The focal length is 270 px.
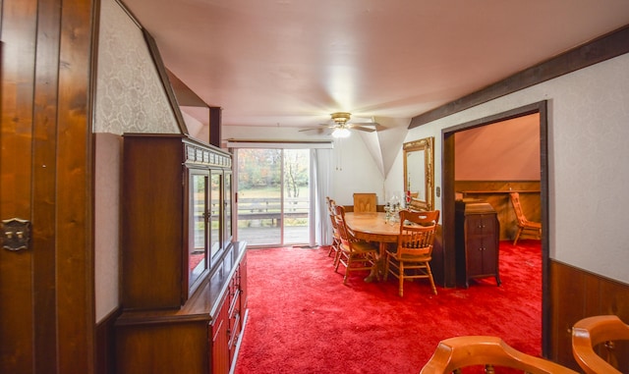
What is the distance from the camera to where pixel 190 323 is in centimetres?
124

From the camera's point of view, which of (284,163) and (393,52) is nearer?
(393,52)

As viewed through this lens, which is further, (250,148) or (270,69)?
(250,148)

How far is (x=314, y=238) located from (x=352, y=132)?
2166mm

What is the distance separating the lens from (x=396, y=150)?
4.57 m

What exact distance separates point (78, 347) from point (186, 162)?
0.85m

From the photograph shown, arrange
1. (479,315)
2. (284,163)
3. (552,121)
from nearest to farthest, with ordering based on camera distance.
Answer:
(552,121) → (479,315) → (284,163)

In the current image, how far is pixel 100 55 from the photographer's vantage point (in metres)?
1.13

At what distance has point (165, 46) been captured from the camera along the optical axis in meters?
1.68

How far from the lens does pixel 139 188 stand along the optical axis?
1276 mm

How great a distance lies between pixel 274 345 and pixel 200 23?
2307 millimetres

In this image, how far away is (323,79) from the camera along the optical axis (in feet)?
7.61

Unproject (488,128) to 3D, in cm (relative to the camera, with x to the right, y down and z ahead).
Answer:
(248, -84, 379)

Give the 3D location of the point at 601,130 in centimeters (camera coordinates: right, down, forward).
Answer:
(178, -35, 165)

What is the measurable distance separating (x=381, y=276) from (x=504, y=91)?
2.50 meters

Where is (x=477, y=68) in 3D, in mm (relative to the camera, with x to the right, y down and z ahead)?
(1276, -933, 2088)

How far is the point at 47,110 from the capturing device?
102 cm

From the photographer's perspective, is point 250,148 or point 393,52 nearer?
point 393,52

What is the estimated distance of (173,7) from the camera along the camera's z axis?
127 centimetres

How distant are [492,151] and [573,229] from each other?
2.86 meters

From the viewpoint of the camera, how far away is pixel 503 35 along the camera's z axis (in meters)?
1.57

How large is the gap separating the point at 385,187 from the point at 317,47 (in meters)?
3.82

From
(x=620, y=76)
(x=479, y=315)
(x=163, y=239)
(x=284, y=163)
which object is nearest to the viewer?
(x=163, y=239)
